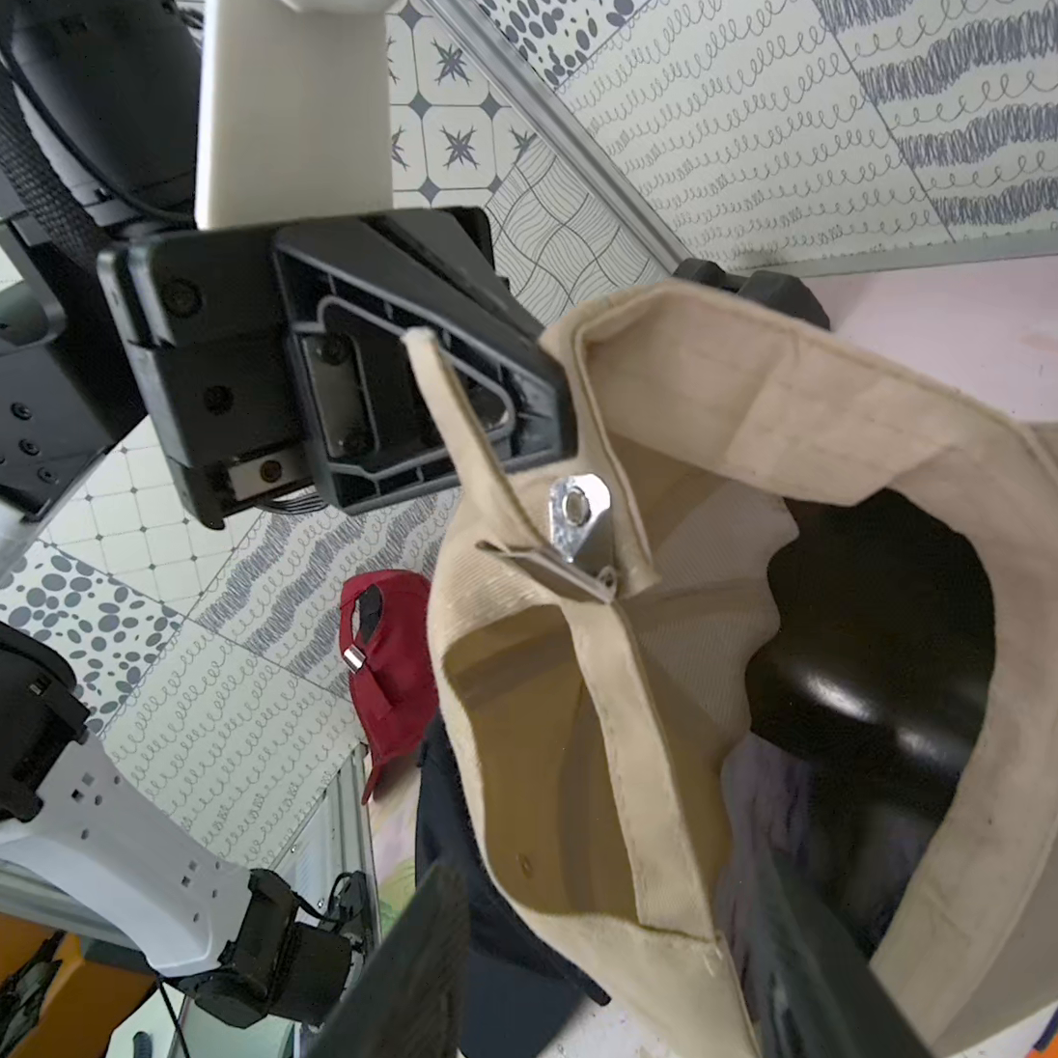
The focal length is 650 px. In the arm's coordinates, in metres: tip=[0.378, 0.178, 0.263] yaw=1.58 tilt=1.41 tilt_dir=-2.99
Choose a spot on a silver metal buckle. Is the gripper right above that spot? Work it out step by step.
Silver metal buckle: at (582, 526)
Where the gripper would land: below the picture
Gap right in the picture ~ 0.010 m
Gap up in the picture ~ 0.055 m
Picture right, in the arm's axes = (cos(yaw), sin(yaw)) = (cos(1.58), sin(1.58)) = (-0.009, 1.000)
Picture up, in the arm's axes = (-sin(yaw), cos(yaw)) = (-1.000, -0.009)
Move = gap right * picture right + gap up * picture up = 0.010 * (-0.009, 1.000) + 0.055 * (-1.000, -0.009) = (-0.055, 0.010) m
New position = tip + move = (0.378, 0.178) + (-0.055, 0.010) = (0.323, 0.188) m
Length of the move = sqrt((-0.055)**2 + 0.010**2) = 0.056 m
Lined up (within 0.02 m)? 0.056 >= 0.02, so no
